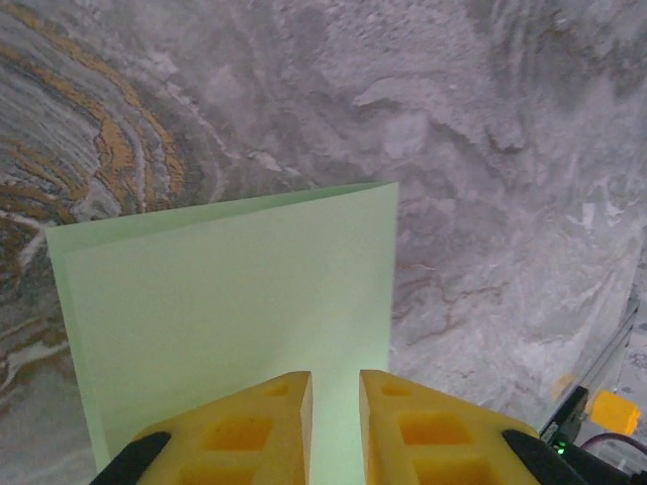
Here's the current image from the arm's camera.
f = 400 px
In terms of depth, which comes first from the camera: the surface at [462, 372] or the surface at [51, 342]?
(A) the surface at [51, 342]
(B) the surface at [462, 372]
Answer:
A
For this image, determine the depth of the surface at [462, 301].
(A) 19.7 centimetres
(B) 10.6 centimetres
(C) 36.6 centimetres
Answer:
A
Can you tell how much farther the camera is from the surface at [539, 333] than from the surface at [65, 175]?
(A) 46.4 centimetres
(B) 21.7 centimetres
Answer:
B
